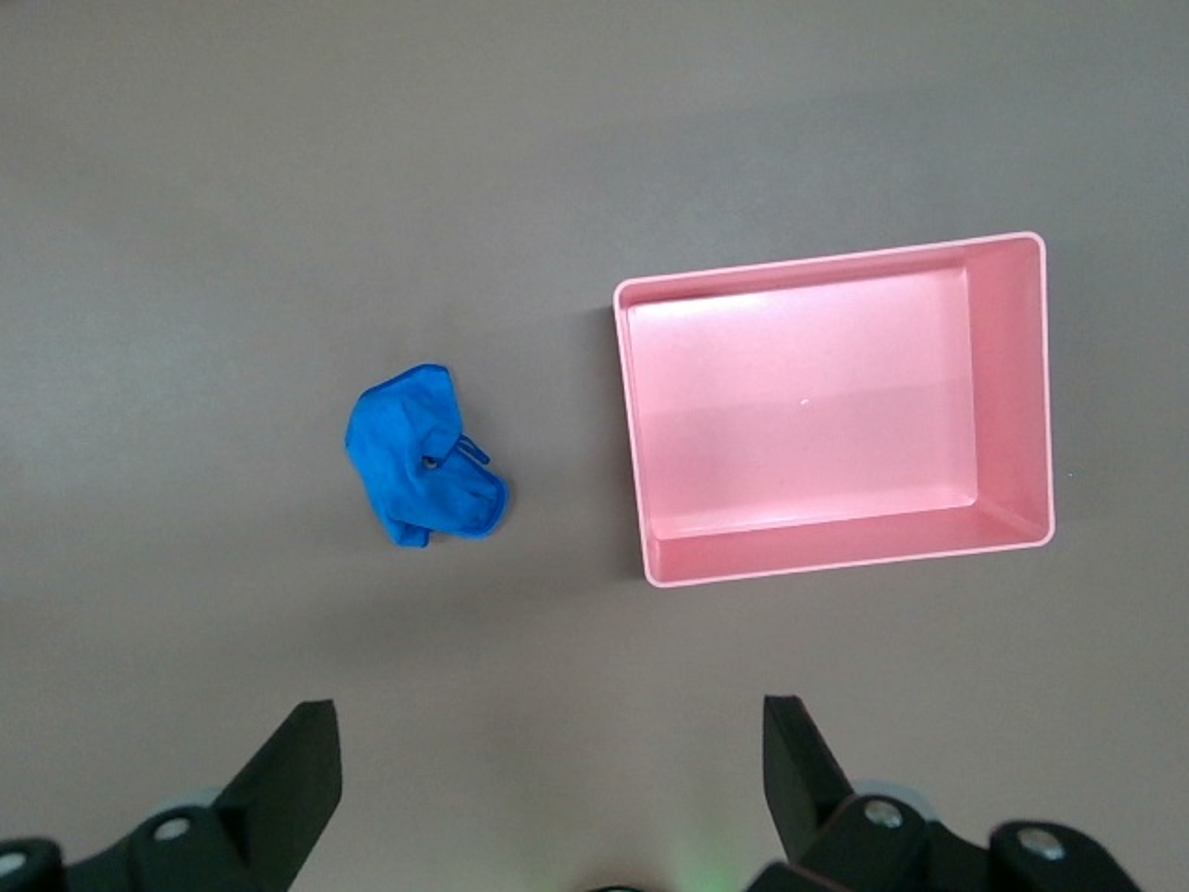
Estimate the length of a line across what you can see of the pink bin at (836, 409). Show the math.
Physical size ≈ 33.4 cm
Edge pixels: (631, 434), (1046, 387)
Size in pixels = √((1046 - 631)² + (434 - 387)²) = 418 px
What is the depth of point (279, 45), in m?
0.61
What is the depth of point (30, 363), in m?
0.66
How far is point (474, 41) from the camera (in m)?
0.61
